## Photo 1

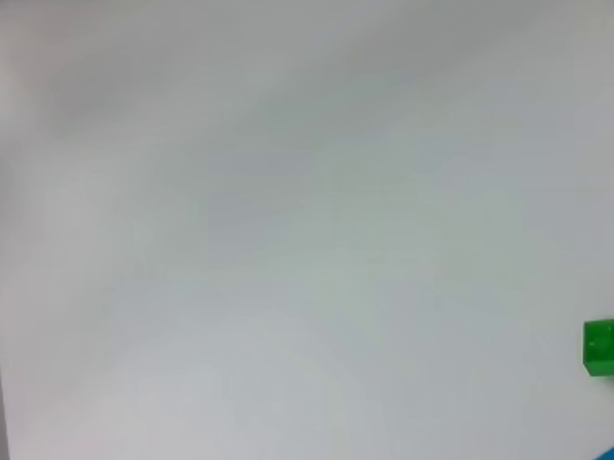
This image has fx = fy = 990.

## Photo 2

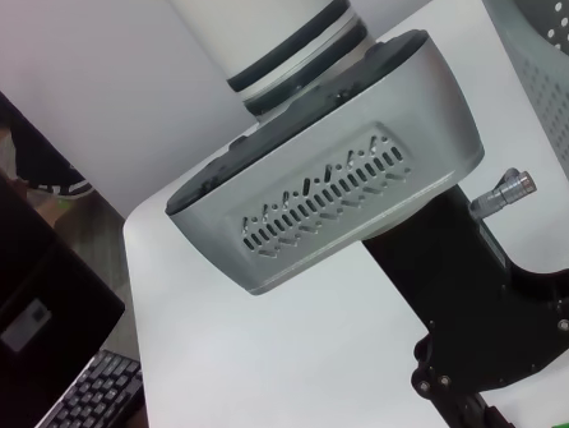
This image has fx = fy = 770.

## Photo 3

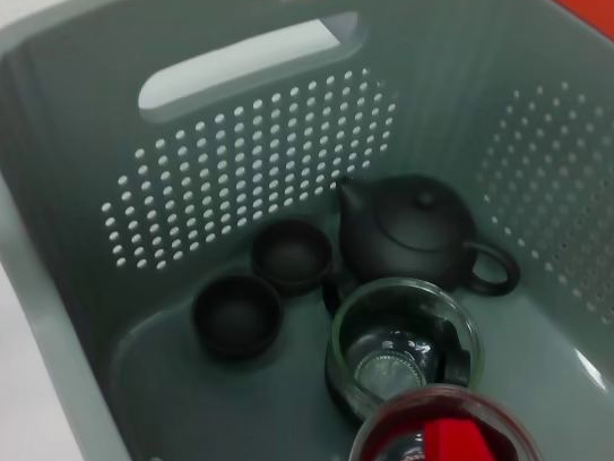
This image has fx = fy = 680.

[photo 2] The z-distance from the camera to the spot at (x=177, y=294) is 63 centimetres.
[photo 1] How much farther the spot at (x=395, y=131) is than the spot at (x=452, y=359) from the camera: 8 centimetres.
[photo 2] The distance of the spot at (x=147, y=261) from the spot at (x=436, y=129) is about 49 centimetres.
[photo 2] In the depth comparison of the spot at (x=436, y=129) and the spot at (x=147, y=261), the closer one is the spot at (x=436, y=129).
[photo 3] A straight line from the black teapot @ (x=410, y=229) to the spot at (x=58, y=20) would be 21 centimetres long.
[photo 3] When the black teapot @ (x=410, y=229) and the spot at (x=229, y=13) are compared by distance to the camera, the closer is the spot at (x=229, y=13).
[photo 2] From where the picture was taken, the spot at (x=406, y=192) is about 25 centimetres away.
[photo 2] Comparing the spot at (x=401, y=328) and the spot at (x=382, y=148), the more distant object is the spot at (x=401, y=328).
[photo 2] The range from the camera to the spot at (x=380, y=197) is 25 centimetres.
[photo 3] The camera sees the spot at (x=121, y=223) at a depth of 32 centimetres.
